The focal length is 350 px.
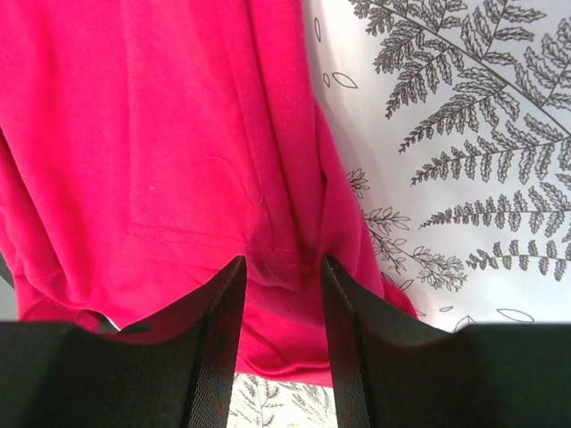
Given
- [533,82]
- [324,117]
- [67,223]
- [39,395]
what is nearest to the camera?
[39,395]

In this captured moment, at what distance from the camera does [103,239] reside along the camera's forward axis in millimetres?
225

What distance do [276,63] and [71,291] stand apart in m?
0.225

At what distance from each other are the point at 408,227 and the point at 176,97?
106 mm

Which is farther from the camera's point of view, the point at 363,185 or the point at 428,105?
the point at 363,185

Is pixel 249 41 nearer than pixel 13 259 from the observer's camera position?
Yes

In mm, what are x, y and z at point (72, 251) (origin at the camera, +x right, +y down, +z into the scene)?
(-137, 22, 224)

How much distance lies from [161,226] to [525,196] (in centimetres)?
16.1

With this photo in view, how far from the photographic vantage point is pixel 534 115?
0.099 metres

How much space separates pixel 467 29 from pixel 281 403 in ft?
0.795

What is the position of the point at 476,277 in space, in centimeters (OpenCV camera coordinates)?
(7.3, 2.3, 13.2)

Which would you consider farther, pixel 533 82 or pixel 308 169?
pixel 308 169

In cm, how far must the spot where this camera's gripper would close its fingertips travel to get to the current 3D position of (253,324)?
6.1

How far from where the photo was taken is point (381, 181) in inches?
5.08

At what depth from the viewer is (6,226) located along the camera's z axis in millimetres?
204

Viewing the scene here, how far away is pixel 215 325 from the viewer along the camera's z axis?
8.5 cm

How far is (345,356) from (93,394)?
0.059 meters

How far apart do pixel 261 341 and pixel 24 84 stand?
6.95 inches

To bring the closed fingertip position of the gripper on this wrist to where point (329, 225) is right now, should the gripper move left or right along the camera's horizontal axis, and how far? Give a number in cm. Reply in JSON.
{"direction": "right", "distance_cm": 1.8}

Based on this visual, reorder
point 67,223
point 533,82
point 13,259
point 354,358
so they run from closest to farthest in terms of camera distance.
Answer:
point 354,358 → point 533,82 → point 67,223 → point 13,259

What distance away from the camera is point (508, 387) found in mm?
30

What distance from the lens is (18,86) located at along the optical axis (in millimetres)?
166

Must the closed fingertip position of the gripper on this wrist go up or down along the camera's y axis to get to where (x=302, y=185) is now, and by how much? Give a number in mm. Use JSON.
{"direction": "up", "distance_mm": 31}

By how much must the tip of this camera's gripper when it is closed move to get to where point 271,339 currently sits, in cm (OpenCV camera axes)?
(-0.6, 4.8, 4.4)

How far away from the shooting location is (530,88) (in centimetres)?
9.6

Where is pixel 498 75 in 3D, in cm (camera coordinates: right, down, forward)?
(6.0, -4.0, 9.8)

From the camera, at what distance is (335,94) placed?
0.120m
